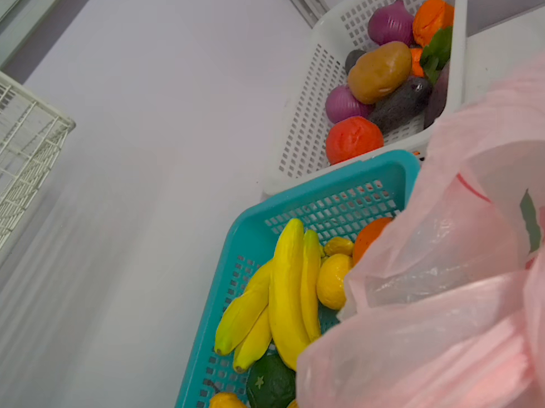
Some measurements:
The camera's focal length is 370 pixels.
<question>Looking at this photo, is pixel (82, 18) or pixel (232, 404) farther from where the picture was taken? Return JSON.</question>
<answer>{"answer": "pixel (82, 18)"}</answer>
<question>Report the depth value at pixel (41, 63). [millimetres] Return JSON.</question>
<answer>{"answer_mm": 410}</answer>
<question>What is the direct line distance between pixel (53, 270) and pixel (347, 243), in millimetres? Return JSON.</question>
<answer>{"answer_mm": 296}</answer>
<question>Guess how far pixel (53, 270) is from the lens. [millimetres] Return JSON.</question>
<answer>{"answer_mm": 398}</answer>
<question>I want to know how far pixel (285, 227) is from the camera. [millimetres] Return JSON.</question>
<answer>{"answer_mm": 460}</answer>
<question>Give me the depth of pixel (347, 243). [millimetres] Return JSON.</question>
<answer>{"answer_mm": 415}</answer>
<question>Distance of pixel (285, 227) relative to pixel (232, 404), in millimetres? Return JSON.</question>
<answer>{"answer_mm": 191}</answer>
